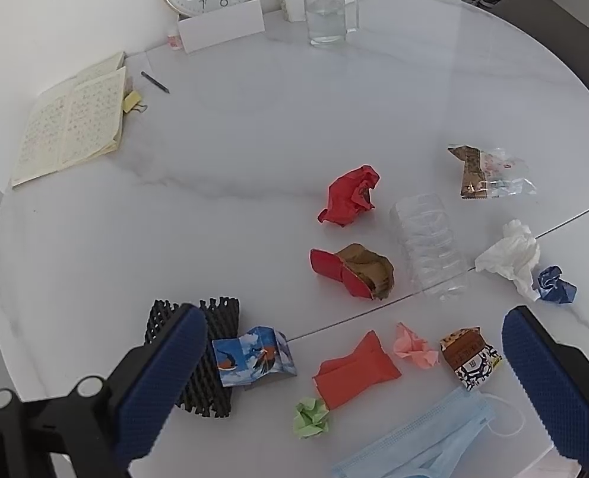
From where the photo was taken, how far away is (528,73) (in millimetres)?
567

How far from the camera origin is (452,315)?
1.215 feet

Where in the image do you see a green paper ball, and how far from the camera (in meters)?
(312, 418), 0.325 meters

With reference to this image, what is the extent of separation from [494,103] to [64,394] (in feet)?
2.636

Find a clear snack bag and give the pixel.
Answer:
[491, 171]

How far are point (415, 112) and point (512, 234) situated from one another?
0.262 metres

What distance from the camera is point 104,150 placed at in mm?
596

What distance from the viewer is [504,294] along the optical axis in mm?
369

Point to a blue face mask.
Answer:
(420, 446)

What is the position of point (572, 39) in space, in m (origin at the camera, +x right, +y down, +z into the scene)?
(0.621, -0.457, 0.562)

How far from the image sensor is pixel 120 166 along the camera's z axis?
1.895 feet

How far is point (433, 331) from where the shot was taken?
365mm

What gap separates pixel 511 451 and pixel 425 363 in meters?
0.141

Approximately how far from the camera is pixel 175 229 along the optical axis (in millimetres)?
489

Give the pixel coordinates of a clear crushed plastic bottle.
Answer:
(429, 245)

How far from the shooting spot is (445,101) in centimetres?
54.5

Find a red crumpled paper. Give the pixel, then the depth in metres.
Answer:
(352, 194), 0.423 metres

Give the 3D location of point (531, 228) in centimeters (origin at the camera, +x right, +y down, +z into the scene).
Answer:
(30.5, -1.0, 40.4)

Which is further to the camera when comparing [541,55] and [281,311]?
[541,55]

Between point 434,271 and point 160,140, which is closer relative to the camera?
point 434,271

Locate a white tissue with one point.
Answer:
[512,257]

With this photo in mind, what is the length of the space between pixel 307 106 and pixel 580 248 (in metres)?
0.475

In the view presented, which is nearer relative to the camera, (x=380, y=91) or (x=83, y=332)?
(x=83, y=332)
